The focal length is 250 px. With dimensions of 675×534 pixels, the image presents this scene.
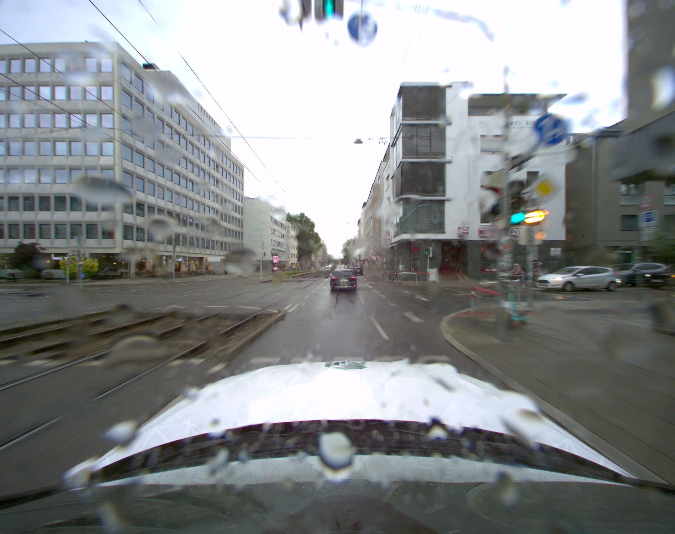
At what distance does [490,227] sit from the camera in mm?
22891

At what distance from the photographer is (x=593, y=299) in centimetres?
1082

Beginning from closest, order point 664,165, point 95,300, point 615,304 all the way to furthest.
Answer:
point 664,165
point 615,304
point 95,300

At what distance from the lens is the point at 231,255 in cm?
6122

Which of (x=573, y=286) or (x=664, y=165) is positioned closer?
(x=664, y=165)

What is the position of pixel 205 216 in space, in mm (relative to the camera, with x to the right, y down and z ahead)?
(-26979, -9450, 49697)

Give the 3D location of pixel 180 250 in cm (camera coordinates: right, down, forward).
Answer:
(-2704, -239, 4231)

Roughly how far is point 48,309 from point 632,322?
65.9 feet

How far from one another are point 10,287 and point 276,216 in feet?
180

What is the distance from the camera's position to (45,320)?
288 inches

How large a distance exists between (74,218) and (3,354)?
120 ft

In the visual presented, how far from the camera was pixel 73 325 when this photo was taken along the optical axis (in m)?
7.58

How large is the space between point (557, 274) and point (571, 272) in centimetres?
112

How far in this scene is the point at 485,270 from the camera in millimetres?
23142

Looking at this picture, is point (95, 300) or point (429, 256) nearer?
point (95, 300)

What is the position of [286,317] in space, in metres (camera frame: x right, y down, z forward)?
(-1.80, 1.64, 8.09)

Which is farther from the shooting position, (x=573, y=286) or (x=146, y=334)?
(x=573, y=286)

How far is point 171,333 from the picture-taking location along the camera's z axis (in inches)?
259

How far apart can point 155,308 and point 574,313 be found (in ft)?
47.2

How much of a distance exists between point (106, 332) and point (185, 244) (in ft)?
140

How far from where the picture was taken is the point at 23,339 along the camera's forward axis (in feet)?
19.4

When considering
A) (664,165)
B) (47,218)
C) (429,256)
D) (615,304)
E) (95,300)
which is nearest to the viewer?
(664,165)

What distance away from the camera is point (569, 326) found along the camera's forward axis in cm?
568
